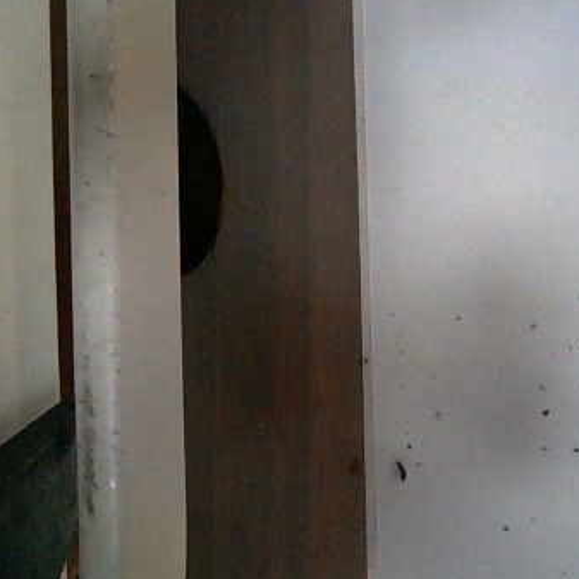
In this picture, the handle bar seen at (119, 229) is left of the gripper or right?
Left
To aim straight at the handle bar seen at (119, 229), how far up or down in the gripper's own frame should the gripper travel?
3.8 cm up
